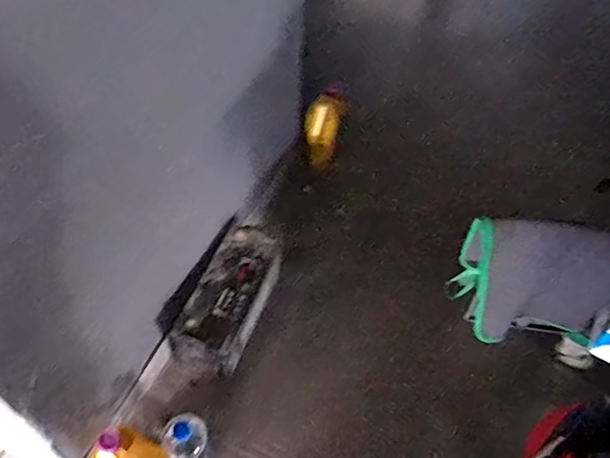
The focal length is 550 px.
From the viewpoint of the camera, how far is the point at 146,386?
58.88 inches

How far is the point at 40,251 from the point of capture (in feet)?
4.329

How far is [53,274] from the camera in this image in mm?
1339

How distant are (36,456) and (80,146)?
0.790m

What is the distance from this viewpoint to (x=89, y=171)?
141.9 cm

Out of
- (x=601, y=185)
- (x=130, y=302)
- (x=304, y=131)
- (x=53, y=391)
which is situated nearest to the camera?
(x=601, y=185)

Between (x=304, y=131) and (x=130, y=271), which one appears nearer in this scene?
(x=130, y=271)

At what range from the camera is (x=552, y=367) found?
64.22 inches

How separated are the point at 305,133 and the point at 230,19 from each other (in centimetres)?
59.9

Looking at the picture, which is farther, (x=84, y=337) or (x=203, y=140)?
(x=203, y=140)

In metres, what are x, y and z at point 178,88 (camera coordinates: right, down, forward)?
(-0.349, -0.391, 1.515)

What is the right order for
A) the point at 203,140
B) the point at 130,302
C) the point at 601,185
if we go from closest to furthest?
the point at 601,185, the point at 130,302, the point at 203,140

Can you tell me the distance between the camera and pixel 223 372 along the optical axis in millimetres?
1532

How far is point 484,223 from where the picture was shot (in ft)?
4.157

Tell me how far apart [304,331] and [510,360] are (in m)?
0.631

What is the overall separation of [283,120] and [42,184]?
0.773m

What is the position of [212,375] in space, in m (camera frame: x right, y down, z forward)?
(-0.265, 0.418, 1.579)

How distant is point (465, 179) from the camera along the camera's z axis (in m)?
1.541

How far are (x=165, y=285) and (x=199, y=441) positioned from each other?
0.440m

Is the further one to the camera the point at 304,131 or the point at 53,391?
the point at 304,131

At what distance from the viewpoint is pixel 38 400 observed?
49.98 inches

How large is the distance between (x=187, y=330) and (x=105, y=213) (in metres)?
0.375

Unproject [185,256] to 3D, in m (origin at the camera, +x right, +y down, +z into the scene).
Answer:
(-0.342, 0.079, 1.581)
